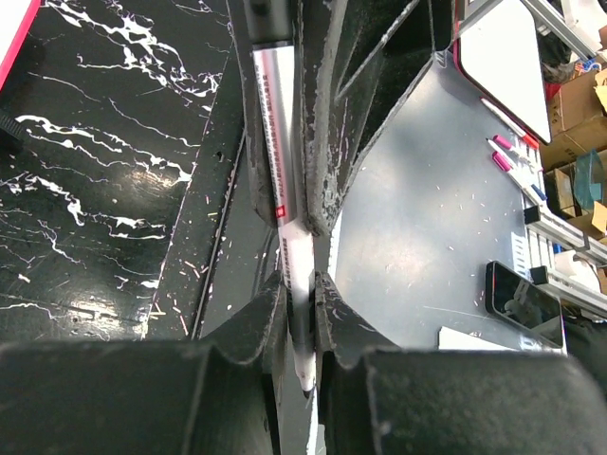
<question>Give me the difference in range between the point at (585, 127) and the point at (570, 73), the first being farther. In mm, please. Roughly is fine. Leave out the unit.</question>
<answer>804</answer>
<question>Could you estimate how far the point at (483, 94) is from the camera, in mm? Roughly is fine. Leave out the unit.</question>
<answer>693</answer>
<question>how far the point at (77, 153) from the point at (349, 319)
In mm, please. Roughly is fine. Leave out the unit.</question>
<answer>306</answer>
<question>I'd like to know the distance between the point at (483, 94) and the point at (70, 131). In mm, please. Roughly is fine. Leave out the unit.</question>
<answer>681</answer>
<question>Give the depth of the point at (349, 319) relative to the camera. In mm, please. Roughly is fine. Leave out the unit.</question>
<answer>94</answer>
